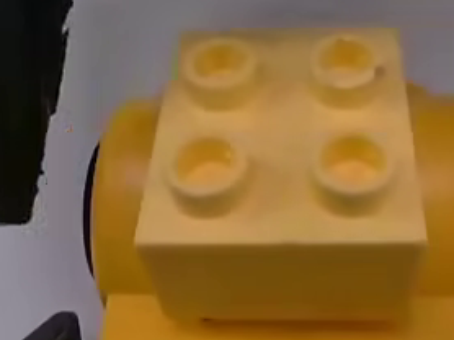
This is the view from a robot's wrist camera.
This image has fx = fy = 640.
Work out how far the pale yellow two-by-two block at (280, 268) is from the camera's viewpoint.
Answer:
Its depth is about 70 mm.
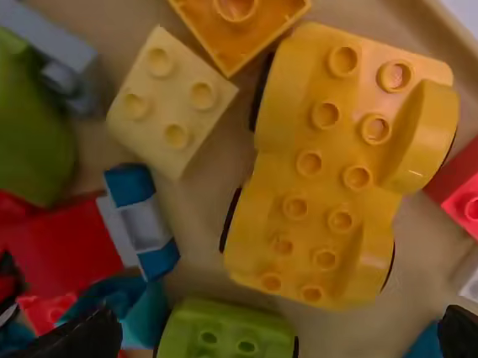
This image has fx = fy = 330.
Work out how far the orange-yellow brick at (243, 28) is from the camera's viewpoint.
Answer:
Its depth is about 96 mm.
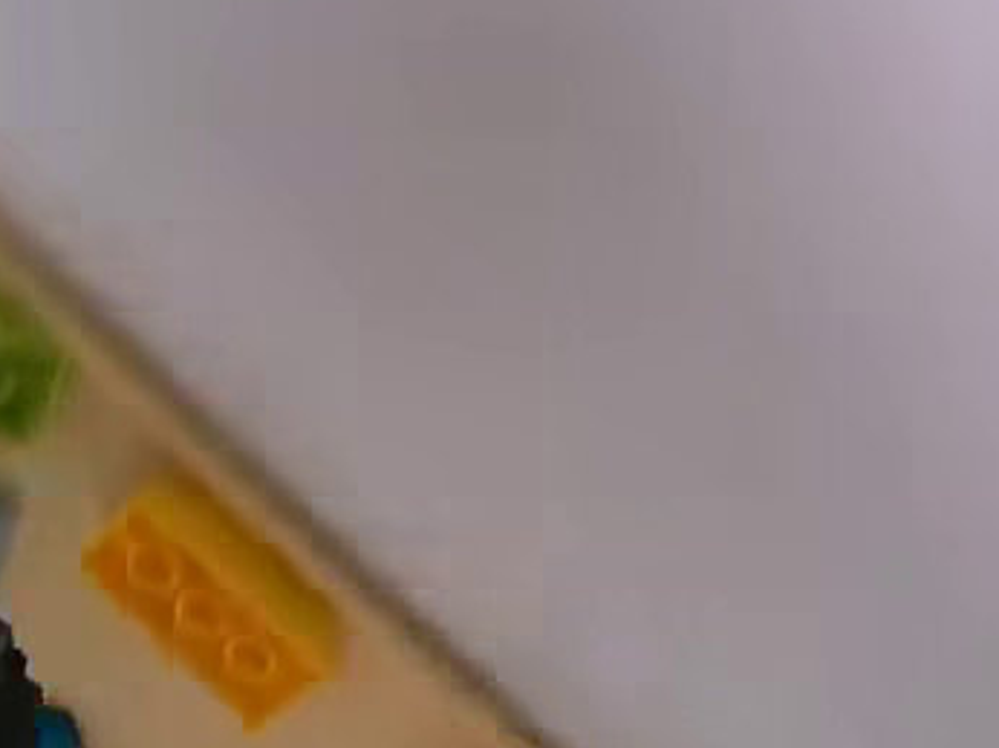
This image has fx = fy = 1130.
Work out how far the studded yellow-orange block at (217, 599) is from the camera's viewpoint.
Answer:
Its depth is about 267 mm.
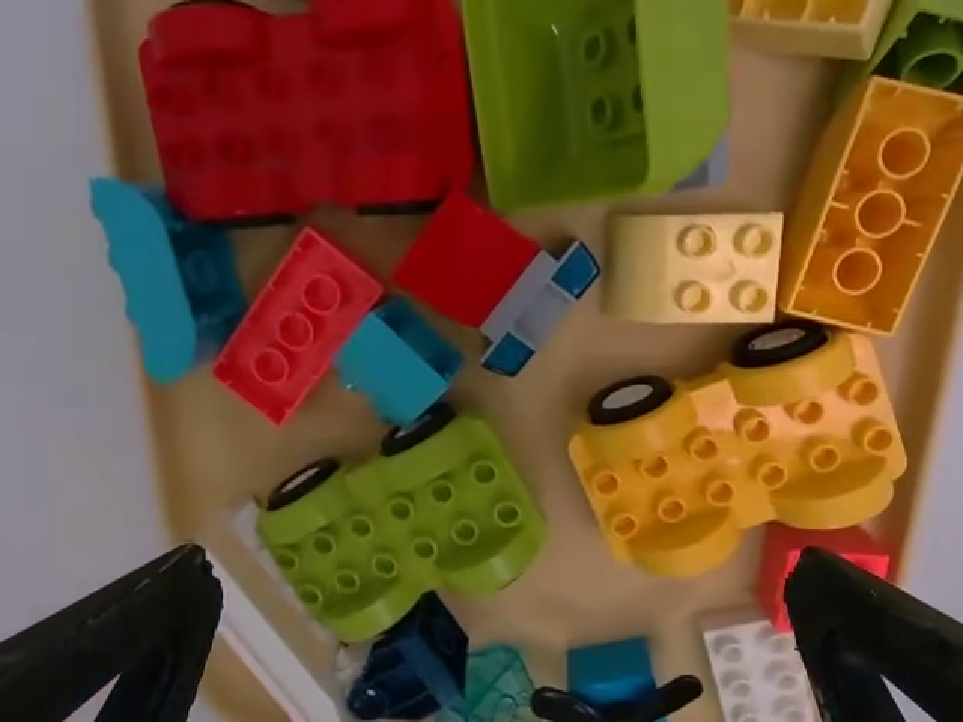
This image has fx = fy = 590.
Work out how far the orange-yellow block at (876, 211) is from the camera's viewpoint.
Answer:
Its depth is about 162 mm.
